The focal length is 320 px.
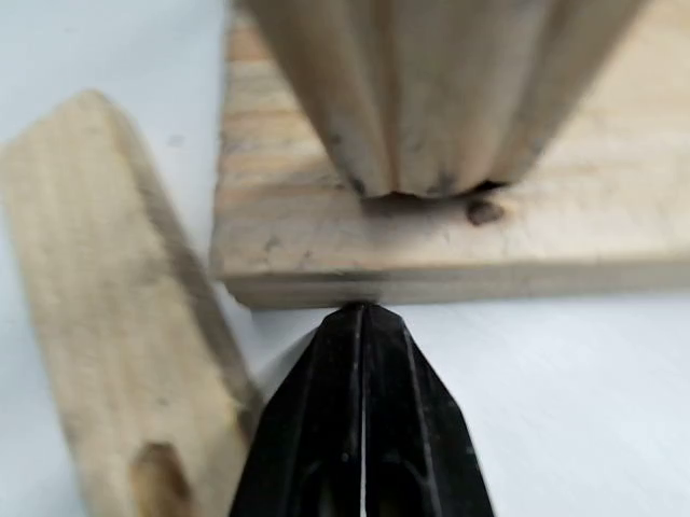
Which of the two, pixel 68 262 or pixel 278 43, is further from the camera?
pixel 68 262

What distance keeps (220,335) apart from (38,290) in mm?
56

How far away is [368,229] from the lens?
7.6 cm

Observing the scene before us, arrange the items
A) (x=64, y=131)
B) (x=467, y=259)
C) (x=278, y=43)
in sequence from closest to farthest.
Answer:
(x=278, y=43) → (x=467, y=259) → (x=64, y=131)

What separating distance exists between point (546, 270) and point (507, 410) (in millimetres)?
38

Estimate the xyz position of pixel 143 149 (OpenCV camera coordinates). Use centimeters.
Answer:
(-7.4, -4.7, 11.4)

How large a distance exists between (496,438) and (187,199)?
0.117 metres

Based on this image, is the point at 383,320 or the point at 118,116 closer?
the point at 383,320

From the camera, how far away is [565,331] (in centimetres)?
9.2

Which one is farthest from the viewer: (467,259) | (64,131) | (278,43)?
(64,131)

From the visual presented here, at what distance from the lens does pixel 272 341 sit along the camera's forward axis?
3.74 inches

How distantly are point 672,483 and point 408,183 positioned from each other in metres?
0.100

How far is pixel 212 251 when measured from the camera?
0.076 m

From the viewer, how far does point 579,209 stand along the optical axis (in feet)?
0.242

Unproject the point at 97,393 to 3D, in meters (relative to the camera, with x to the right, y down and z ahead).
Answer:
(-0.066, 0.029, 0.084)

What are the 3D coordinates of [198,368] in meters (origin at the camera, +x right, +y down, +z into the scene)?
(-0.040, 0.023, 0.085)

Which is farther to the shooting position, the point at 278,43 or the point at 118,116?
the point at 118,116

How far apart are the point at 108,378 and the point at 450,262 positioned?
0.301 ft

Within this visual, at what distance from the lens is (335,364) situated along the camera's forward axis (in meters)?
0.067

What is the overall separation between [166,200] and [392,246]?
0.266ft

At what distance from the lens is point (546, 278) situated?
0.280 ft

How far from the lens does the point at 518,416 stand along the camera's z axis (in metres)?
0.086

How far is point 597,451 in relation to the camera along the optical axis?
0.271 feet
